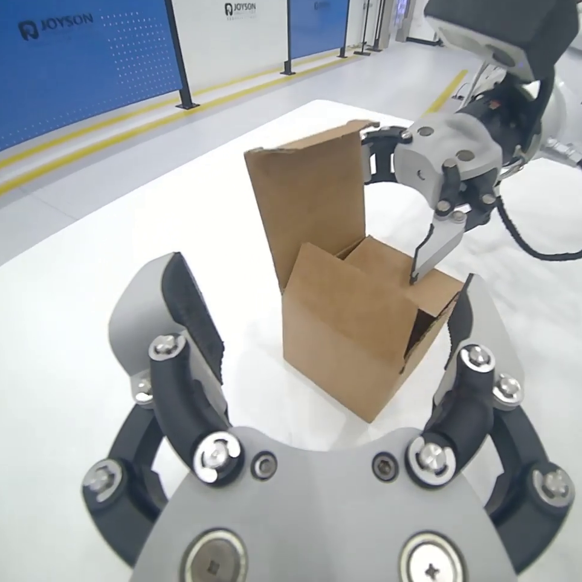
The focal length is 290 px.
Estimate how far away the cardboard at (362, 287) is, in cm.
16.1
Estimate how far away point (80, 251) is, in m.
0.290
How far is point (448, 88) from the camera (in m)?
3.121
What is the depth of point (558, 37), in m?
0.115
